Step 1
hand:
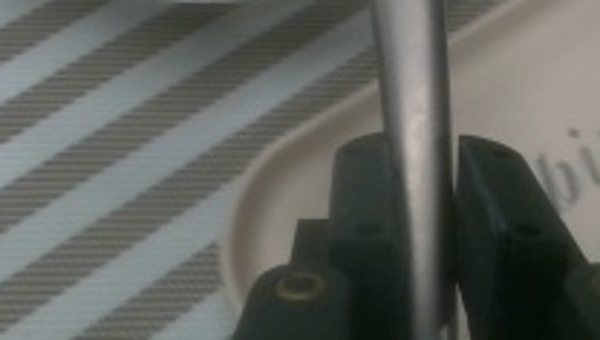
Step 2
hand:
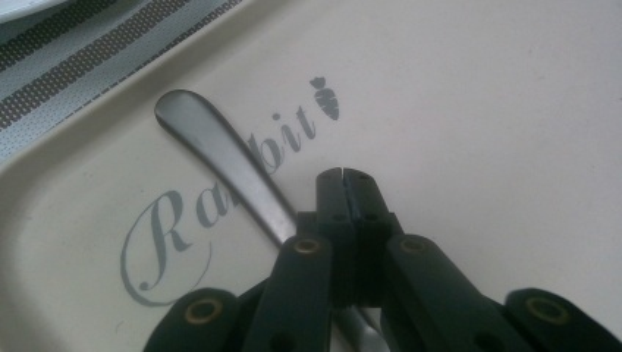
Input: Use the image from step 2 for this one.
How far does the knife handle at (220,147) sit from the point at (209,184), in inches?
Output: 0.5in
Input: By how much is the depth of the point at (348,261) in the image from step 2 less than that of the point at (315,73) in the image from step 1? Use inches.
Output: 4.3in
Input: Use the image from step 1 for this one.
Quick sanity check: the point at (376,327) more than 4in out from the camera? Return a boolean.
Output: false
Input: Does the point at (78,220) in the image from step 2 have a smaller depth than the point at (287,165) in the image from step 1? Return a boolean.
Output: true
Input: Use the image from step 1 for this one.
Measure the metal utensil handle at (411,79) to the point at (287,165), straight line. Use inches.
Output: 3.2in
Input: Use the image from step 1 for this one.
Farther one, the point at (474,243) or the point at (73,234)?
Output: the point at (73,234)
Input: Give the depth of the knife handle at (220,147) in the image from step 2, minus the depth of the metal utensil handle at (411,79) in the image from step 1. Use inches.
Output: 0.9in
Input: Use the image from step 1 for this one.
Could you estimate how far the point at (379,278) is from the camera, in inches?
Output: 3.1in
